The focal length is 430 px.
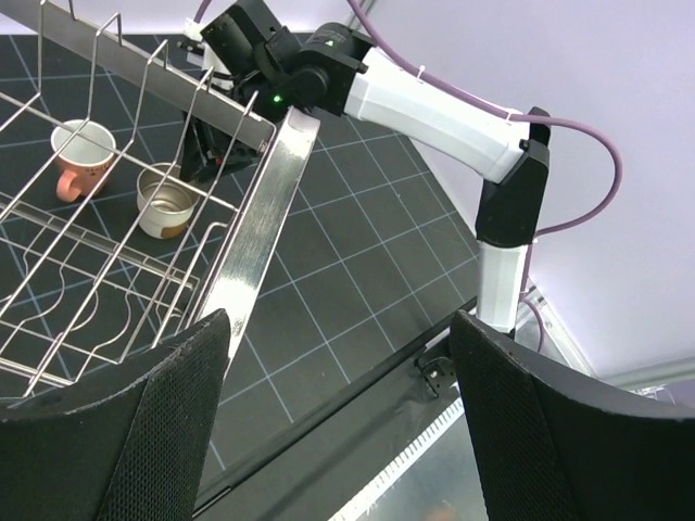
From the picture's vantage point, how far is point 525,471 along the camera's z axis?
83mm

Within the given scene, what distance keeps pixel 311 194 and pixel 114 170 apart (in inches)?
12.37

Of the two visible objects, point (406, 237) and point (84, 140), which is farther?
point (406, 237)

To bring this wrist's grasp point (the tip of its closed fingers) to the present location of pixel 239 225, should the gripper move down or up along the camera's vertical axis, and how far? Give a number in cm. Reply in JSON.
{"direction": "up", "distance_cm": 3.5}

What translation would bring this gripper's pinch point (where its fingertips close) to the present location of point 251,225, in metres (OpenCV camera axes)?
(-0.041, -0.036, 0.047)

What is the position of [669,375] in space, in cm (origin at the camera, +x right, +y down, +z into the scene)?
(61.1, 21.3, 80.3)

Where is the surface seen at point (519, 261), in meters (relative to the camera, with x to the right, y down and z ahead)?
(0.207, -0.002, 0.514)

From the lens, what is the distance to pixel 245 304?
0.179 m

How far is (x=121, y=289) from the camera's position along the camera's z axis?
51.0cm

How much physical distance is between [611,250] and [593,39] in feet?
1.252

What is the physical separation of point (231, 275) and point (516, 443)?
130mm

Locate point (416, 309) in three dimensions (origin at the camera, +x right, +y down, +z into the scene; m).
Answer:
(0.123, 0.085, 0.774)

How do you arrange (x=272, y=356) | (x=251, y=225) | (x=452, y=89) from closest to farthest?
(x=251, y=225)
(x=452, y=89)
(x=272, y=356)

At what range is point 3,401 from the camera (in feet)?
1.331

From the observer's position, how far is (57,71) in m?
0.636

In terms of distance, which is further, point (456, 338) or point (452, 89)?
point (452, 89)

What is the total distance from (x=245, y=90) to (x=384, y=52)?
0.153m

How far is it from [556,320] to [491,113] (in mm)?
669

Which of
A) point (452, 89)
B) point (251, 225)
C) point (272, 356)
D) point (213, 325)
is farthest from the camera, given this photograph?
point (272, 356)

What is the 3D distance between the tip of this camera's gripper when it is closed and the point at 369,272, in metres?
0.611

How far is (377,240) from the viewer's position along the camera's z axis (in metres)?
0.799

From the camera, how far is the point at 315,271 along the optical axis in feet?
2.311

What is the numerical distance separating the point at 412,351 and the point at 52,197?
580mm

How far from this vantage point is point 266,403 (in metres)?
0.579

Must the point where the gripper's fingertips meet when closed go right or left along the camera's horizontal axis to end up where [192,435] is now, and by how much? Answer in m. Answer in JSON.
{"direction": "left", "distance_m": 0.035}

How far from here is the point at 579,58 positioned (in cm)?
74.5

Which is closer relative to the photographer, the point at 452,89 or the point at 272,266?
the point at 452,89
